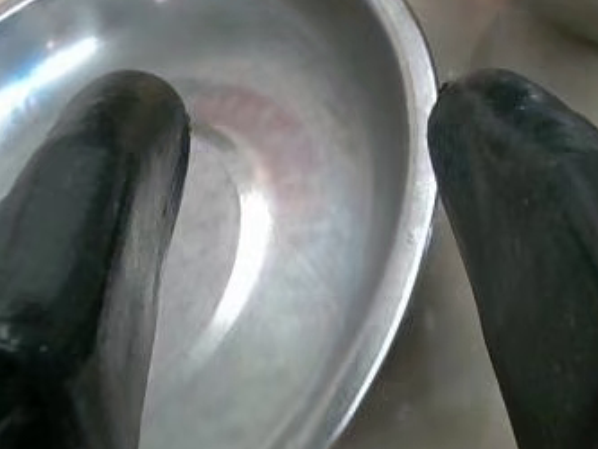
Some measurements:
How far back from the lens is the spot at (259, 88)?
Options: 101 millimeters | 526 millimeters | 303 millimeters | 175 millimeters
175 millimeters
The spot at (512, 343) from the spot at (259, 88), distance?
Options: 113 millimeters | 28 millimeters | 56 millimeters
113 millimeters
How much distance separates the camera from the spot at (218, 309)?
Options: 72 millimeters | 148 millimeters
148 millimeters
From where this photo was taken, how far away is the spot at (76, 15)?
Options: 203 millimeters | 101 millimeters | 820 millimeters | 408 millimeters
203 millimeters
Let me know the depth of the spot at (413, 273).
Options: 22 millimeters | 48 millimeters | 10 millimeters | 103 millimeters
103 millimeters
